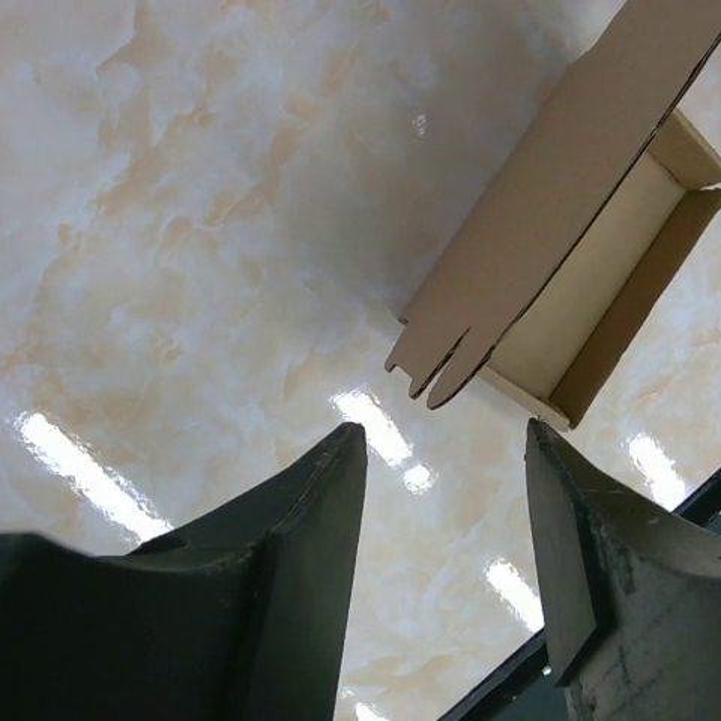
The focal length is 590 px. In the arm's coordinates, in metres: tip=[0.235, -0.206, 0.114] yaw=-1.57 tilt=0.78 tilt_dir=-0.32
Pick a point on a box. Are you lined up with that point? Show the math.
Box: pixel (514, 301)
Spot straight below the gripper: (374, 375)
Offset right in the image: about 0.011 m
Offset up in the image: about 0.035 m
Image right, in the arm's axes = (cos(yaw), sin(yaw)) = (cos(-1.57), sin(-1.57)) = (0.001, -1.000)
Image up, in the arm's axes = (-sin(yaw), cos(yaw)) = (1.000, 0.001)
Move = offset right * image right + offset up * image up = 0.011 * (0.001, -1.000) + 0.035 * (1.000, 0.001) = (0.035, -0.011) m
Target = tip + move = (0.235, -0.206) + (0.035, -0.011) = (0.270, -0.217) m
Length of the move = sqrt(0.035^2 + (-0.011)^2) = 0.037 m
Lined up (within 0.02 m)? 0.037 >= 0.02, so no
